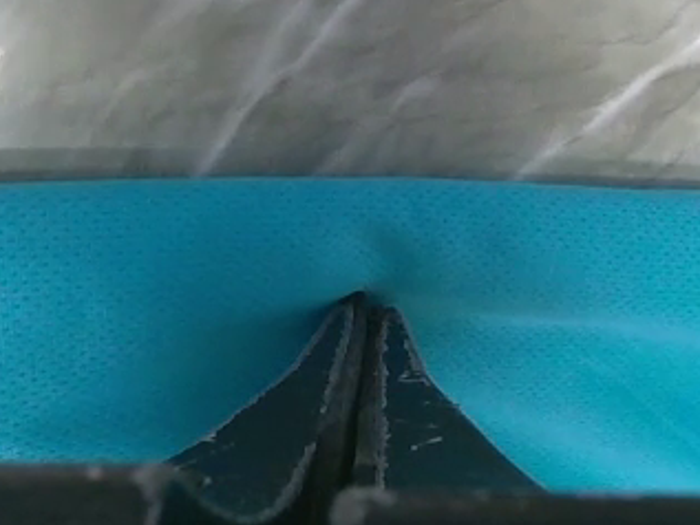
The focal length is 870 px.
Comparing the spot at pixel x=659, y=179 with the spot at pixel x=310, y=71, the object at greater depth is the spot at pixel x=659, y=179.
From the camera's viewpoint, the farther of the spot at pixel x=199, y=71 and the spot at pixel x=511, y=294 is the spot at pixel x=511, y=294.
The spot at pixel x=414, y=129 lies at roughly 14 cm from the camera.
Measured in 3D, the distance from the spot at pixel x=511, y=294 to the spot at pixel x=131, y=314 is 7 cm.
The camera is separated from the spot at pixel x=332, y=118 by 13 cm.
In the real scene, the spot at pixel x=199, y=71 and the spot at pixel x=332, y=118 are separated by 2 cm, point to point.
